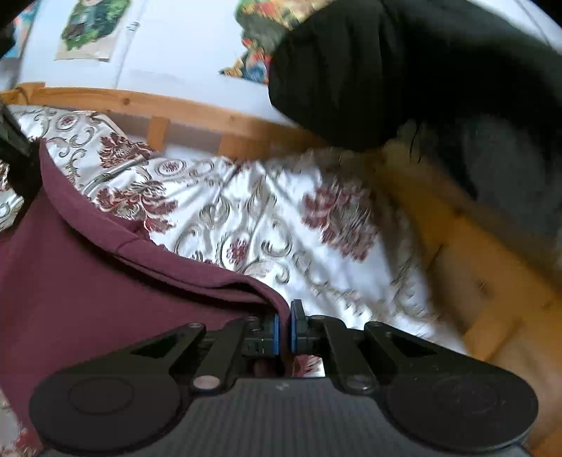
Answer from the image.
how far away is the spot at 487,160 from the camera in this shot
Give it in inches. Approx. 8.1 inches
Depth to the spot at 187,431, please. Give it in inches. Approx. 1.5 inches
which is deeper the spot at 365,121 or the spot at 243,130 The spot at 243,130
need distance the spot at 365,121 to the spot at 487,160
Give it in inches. Approx. 7.2 inches
